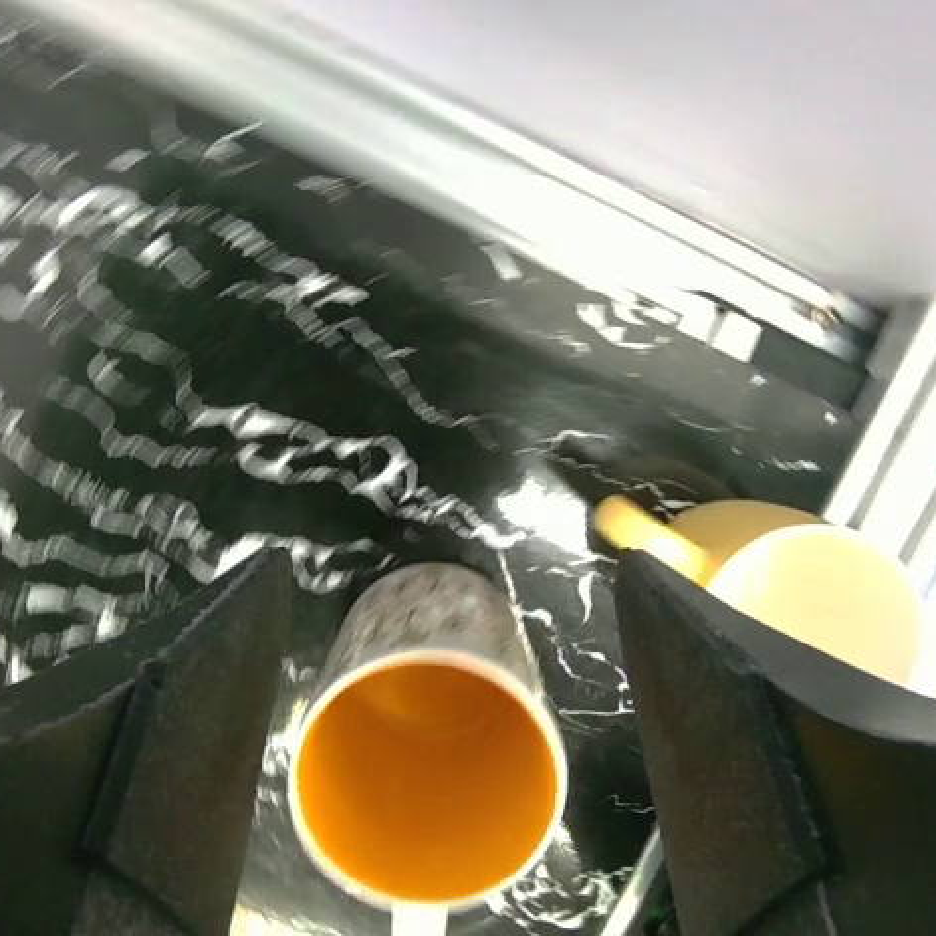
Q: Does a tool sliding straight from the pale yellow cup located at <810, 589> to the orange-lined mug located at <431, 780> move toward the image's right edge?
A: no
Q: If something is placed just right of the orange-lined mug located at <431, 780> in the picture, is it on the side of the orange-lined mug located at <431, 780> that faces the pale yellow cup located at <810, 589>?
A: yes
